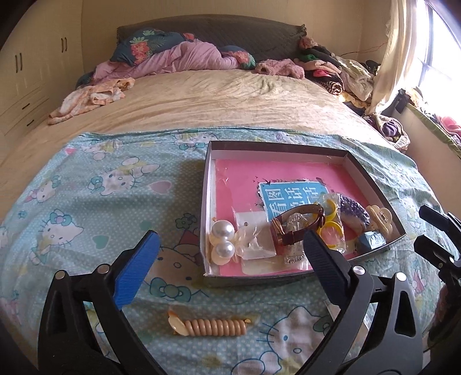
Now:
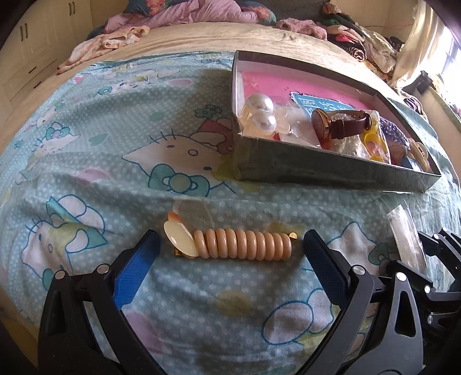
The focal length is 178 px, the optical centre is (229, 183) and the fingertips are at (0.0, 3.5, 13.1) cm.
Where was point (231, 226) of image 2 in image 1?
[207, 318]
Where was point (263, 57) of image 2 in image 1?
[235, 145]
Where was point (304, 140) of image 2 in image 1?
[261, 249]
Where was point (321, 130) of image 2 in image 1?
[276, 238]
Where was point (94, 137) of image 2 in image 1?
[97, 237]
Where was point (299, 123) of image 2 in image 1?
[258, 233]
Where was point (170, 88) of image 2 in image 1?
[153, 196]
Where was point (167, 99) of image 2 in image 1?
[152, 206]
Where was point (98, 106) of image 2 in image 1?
[94, 204]
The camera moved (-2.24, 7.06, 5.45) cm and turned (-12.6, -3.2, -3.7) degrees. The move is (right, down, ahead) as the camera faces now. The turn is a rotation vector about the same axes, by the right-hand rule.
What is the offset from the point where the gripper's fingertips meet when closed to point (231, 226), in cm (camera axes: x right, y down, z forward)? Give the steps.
Same point in image 1: (207, 318)
Lens distortion: too large to triangulate
Depth ≈ 10.4 cm
Right of the camera = (x − centre x) × depth ÷ focal length = (231 − 229) × 10.4 ÷ 178 = 0.1 cm
Down from the camera = (y − centre y) × depth ÷ focal length = (226 − 183) × 10.4 ÷ 178 = 2.5 cm
Offset = (right, down, depth) − fingertips = (0.1, 2.5, 10.4) − (0.0, 3.5, 13.1) = (0.1, -1.0, -2.7) cm
If I closed now, would that point be between the fingertips? maybe
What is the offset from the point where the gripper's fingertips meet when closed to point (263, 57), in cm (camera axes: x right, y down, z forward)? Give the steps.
Same point in image 1: (235, 145)
Lens distortion: too large to triangulate
Depth ≈ 23.0 cm
Right of the camera ≈ 5.5 cm
Down from the camera ≈ -20.3 cm
Offset = (right, down, depth) − fingertips = (5.5, -20.3, 23.0) − (0.0, 3.5, 13.1) = (5.5, -23.8, 9.9) cm
If I closed now, would that point be between the fingertips? no
